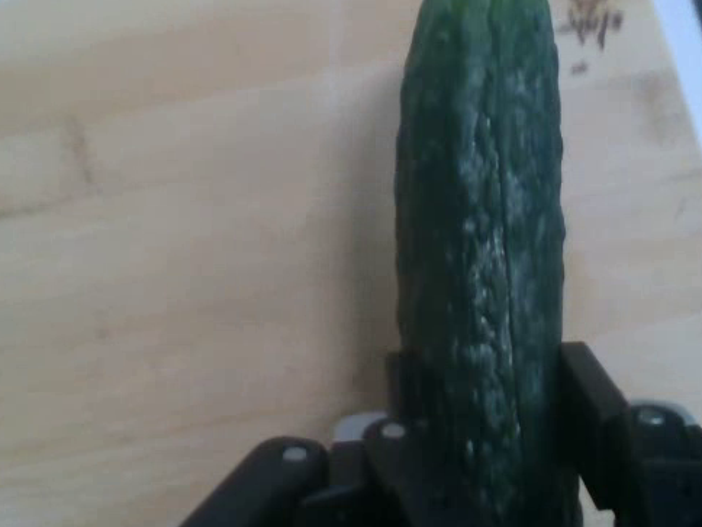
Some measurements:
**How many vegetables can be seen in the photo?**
There is one vegetable in the photo.

**Of the surface at <324, 338> and the cucumber at <482, 224>, which has the smaller depth?**
cucumber at <482, 224>

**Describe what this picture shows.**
A dark green cucumber sits between the black fingers of a gripper, above a light wooden surface with a few brown marks near the top right.

**I want to know how far the board at <126, 282> is from the camera. Measure in cm. Leave out the unit.**
19.0

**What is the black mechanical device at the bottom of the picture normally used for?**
gripping and holding objects

